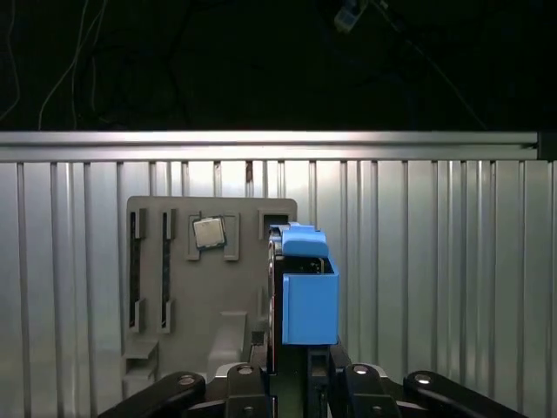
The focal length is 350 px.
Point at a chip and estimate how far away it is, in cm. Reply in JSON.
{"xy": [207, 232], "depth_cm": 41.1}
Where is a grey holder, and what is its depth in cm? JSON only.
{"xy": [196, 297], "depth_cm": 42.5}
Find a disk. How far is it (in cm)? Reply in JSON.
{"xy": [309, 297], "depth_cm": 11.6}
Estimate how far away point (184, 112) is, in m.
1.206
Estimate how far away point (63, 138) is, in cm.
41.8
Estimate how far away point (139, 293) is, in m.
0.419
